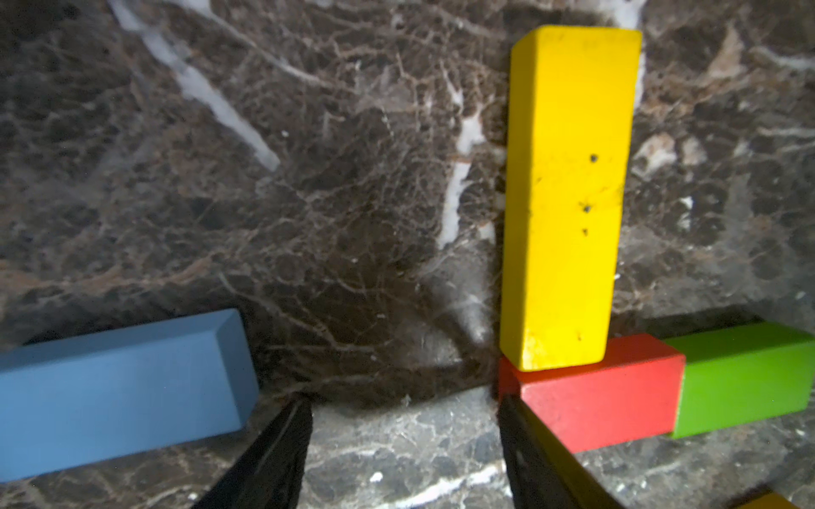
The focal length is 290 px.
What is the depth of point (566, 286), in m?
0.08
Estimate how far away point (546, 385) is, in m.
0.09
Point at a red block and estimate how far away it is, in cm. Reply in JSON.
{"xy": [600, 392], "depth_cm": 9.3}
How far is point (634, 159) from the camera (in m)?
0.10
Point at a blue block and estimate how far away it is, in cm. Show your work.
Position in the image: (119, 392)
Endpoints: (106, 331), (133, 453)
Size in pixels = sqrt((133 - 106)^2 + (453 - 331)^2) = 125 px
Real size: about 3.1 cm
Depth = focal length * real size / size in pixels = 290 * 3.1 / 125 = 7.2 cm
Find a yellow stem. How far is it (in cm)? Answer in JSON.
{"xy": [565, 198], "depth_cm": 7.8}
